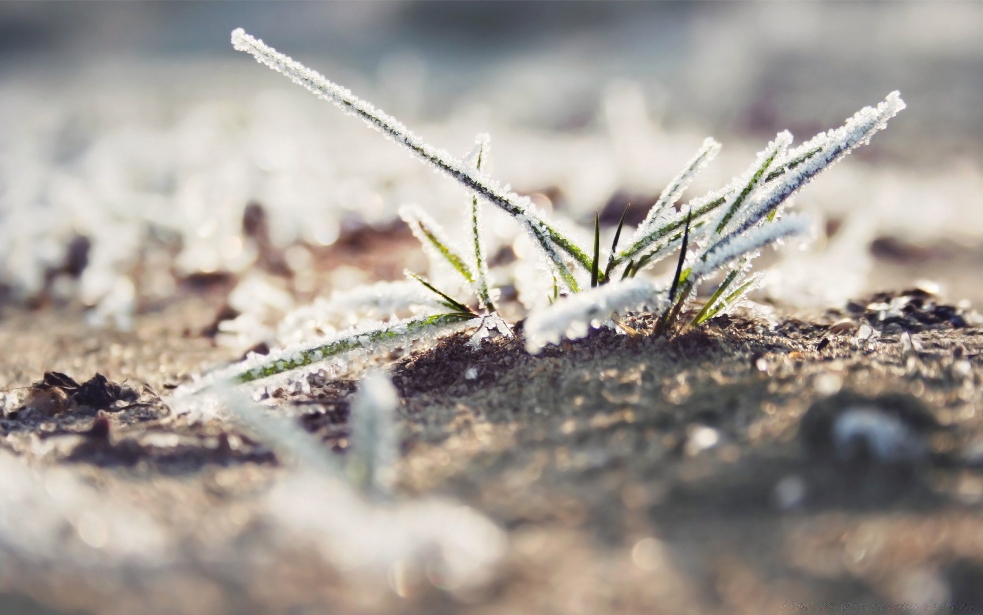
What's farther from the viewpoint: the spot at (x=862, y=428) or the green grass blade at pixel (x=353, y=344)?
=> green grass blade at pixel (x=353, y=344)
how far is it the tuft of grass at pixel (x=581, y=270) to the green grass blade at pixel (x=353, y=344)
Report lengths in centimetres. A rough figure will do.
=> 4
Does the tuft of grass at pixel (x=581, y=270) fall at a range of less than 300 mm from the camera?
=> Yes.
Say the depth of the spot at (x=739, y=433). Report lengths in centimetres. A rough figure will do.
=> 15
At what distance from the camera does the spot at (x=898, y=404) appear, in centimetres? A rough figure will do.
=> 15
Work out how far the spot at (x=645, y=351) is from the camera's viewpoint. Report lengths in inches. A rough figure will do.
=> 7
